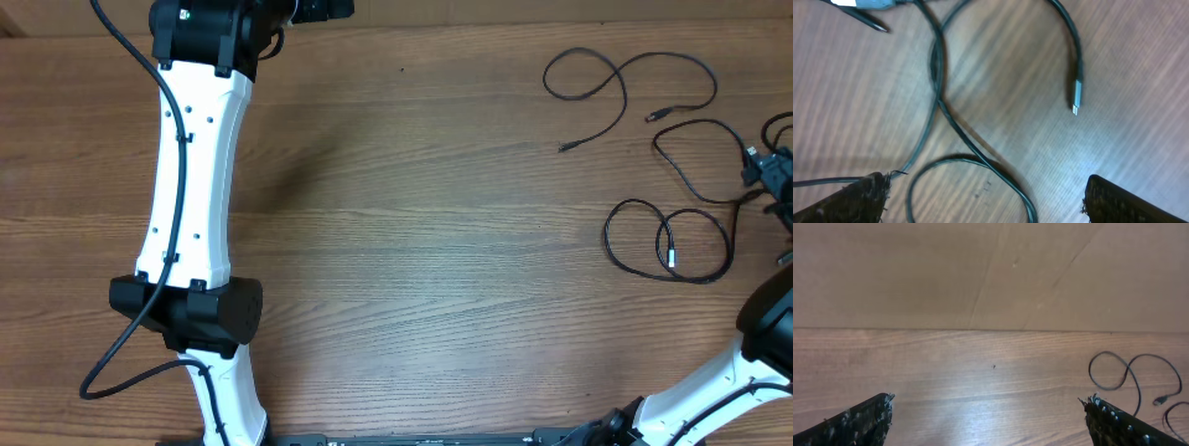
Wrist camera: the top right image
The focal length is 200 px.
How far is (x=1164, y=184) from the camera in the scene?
0.19 metres

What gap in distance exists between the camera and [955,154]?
18.3cm

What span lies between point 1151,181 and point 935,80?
219mm

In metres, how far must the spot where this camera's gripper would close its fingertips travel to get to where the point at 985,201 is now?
0.11

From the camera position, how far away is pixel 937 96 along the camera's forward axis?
0.562ft

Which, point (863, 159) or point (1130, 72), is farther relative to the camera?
point (863, 159)

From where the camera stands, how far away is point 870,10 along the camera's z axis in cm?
15.8

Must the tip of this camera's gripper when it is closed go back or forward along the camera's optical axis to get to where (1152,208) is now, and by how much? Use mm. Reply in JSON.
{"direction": "back", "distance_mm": 31}

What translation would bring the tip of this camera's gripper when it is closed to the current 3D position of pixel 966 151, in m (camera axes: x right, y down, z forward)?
(-0.020, 0.002, 0.087)

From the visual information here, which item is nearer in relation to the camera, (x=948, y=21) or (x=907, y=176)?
(x=948, y=21)

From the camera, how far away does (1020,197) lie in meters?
0.19

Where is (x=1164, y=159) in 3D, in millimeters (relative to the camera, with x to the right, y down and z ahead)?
(160, 45, 182)

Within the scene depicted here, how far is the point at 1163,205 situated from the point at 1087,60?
160 mm

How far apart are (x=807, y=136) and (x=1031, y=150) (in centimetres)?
20.3

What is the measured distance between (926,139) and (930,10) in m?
0.11

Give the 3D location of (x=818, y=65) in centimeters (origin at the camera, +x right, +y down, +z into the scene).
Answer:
(-14.3, -3.8, 16.7)

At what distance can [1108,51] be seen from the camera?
6.36 inches

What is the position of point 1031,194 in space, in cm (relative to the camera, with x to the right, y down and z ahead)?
(4.0, 8.0, 19.1)

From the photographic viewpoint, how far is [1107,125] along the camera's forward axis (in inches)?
6.89

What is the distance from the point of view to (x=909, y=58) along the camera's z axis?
16.5 centimetres

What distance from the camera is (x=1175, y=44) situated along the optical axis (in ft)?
0.52

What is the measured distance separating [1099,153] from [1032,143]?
6.1 cm

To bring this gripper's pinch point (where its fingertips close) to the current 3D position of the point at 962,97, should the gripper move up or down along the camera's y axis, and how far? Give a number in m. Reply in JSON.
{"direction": "up", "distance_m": 0.046}

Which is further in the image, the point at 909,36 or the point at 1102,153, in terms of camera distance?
the point at 1102,153

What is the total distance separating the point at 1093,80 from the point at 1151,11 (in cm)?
6.7
